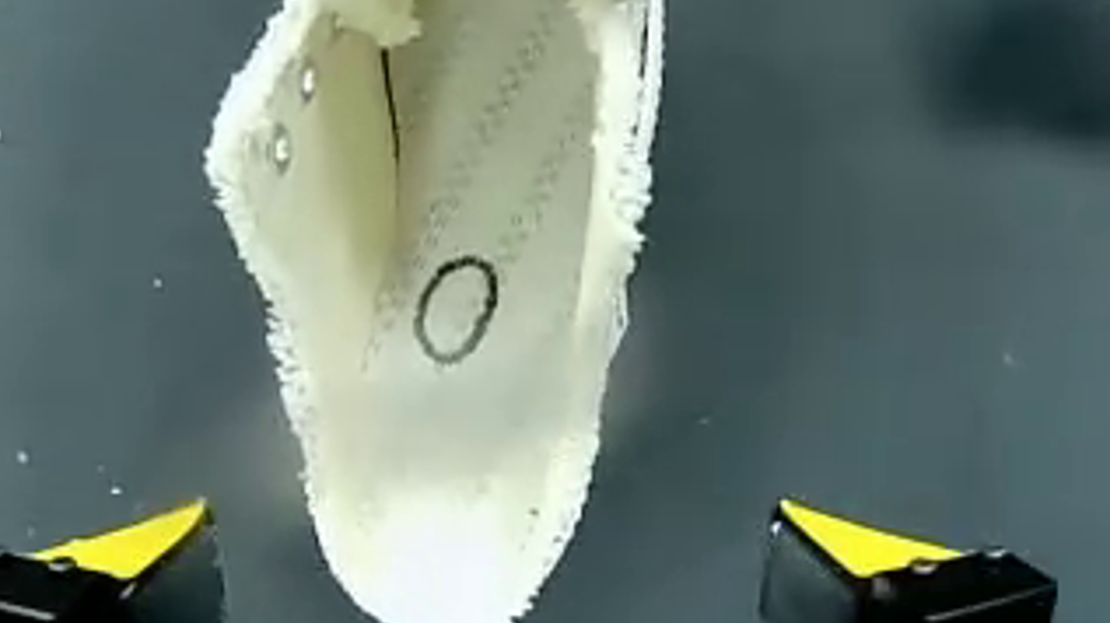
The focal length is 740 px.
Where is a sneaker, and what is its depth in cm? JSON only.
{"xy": [446, 236], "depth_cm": 22.6}
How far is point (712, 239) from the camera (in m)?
0.237
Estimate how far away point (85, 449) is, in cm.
22.5
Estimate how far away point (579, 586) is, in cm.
22.2
